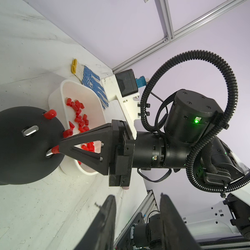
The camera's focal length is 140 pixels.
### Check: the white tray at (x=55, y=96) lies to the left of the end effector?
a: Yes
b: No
a

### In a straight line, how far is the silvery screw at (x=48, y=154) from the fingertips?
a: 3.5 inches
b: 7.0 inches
b

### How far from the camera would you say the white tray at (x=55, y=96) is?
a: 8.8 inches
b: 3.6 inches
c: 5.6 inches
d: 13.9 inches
d

